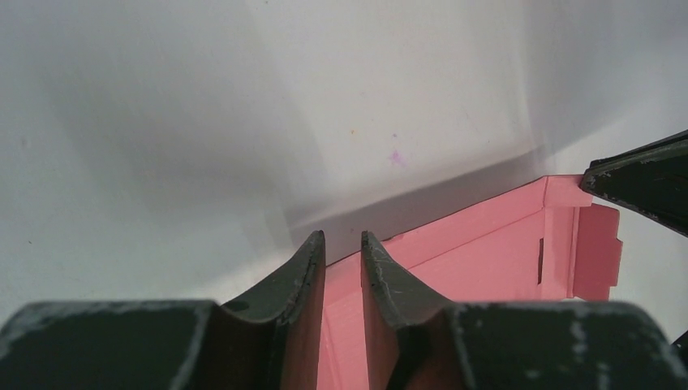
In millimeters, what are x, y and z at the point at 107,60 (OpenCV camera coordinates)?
(-90, -52, 131)

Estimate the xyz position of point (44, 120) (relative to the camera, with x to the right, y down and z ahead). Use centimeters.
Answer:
(-11.0, -2.8, 12.6)

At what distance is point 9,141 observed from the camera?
0.124 metres

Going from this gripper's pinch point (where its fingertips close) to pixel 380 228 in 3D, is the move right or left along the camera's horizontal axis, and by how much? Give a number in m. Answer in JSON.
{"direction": "right", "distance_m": 0.020}

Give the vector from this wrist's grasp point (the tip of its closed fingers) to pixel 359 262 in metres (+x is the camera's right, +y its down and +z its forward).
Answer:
(0.008, 0.015, 0.022)

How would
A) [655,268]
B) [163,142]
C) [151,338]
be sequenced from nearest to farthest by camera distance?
[151,338] < [163,142] < [655,268]

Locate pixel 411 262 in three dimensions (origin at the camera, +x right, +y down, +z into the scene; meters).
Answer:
(0.035, 0.035, 0.186)

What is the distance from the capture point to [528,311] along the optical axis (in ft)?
0.108

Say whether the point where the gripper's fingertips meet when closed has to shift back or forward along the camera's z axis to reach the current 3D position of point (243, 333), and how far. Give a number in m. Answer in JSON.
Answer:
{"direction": "back", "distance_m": 0.107}

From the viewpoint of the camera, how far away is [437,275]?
19.7cm

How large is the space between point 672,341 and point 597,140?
0.223m

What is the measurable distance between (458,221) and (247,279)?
0.377ft

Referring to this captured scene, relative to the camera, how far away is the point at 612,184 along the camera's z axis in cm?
18.4

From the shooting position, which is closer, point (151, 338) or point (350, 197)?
point (151, 338)

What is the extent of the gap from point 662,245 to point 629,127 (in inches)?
4.54

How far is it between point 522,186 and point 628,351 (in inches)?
7.52

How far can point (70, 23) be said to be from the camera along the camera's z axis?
0.412 feet

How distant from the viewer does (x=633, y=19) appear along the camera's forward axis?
0.784 feet

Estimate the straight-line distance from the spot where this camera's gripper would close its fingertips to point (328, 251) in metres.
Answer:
0.029

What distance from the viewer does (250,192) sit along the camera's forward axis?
0.158 meters

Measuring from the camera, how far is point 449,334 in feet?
0.108

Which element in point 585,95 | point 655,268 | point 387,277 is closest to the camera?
point 387,277

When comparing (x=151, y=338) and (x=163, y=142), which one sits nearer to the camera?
(x=151, y=338)

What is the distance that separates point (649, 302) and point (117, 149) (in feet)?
1.308

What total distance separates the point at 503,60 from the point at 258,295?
19.4 cm

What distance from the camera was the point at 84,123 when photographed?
0.430 ft

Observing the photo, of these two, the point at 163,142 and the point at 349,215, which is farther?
the point at 349,215
